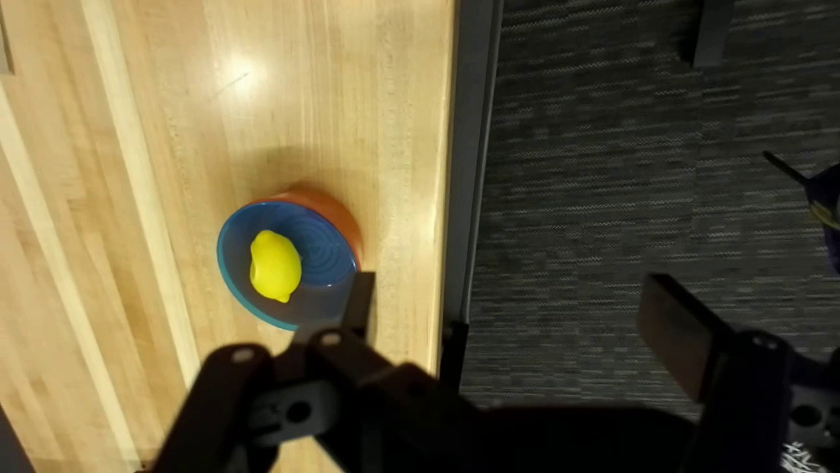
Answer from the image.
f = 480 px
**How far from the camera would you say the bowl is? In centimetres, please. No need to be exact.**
~39cm.

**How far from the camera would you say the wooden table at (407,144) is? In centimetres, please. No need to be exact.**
~37cm.

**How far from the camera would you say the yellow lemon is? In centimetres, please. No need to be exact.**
~38cm.

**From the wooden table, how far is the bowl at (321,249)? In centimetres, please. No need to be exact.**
~11cm.

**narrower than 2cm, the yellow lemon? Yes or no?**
No.

